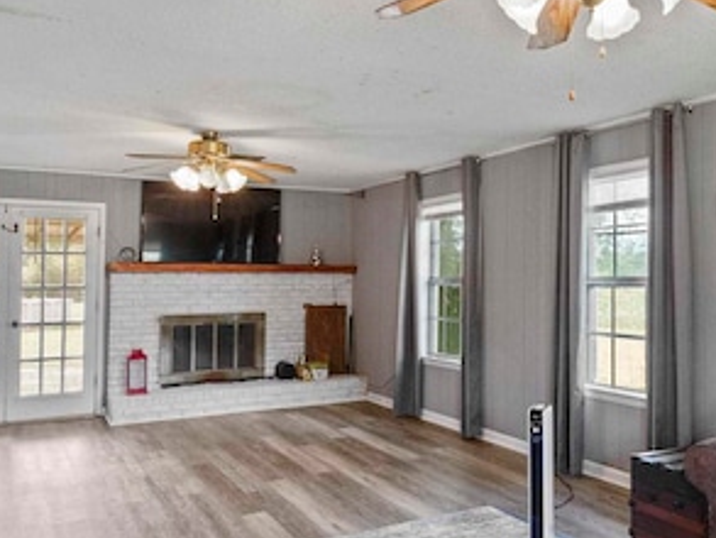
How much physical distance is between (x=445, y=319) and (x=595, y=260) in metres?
2.06

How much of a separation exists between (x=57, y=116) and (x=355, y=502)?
3127 mm

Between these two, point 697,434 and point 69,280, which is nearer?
point 697,434

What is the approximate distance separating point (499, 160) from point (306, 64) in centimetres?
255

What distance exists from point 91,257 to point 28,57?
12.0 ft

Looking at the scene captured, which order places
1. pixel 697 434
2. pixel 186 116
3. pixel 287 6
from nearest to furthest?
pixel 287 6 < pixel 697 434 < pixel 186 116

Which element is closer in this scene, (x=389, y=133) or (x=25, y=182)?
(x=389, y=133)

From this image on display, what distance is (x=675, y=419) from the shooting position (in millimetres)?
3632

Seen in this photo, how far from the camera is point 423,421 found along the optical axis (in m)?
6.17

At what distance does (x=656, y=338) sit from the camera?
3.73 m

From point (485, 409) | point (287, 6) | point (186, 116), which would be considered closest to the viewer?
point (287, 6)

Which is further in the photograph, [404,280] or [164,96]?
[404,280]

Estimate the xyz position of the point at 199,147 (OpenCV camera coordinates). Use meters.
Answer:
(-1.09, -0.84, 4.71)

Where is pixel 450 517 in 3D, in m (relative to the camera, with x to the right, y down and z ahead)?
(0.51, 1.32, 3.37)

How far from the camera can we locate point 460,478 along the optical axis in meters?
4.28

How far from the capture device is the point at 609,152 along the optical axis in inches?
172

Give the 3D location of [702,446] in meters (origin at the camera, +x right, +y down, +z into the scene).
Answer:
(1.46, 0.75, 2.58)

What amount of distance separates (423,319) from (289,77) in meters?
3.45

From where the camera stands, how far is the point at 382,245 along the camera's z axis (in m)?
7.22

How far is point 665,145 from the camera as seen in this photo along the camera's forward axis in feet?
12.4

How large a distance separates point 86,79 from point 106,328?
3.55m

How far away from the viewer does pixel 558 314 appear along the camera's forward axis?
179 inches

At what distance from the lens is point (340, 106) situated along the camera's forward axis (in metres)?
4.08
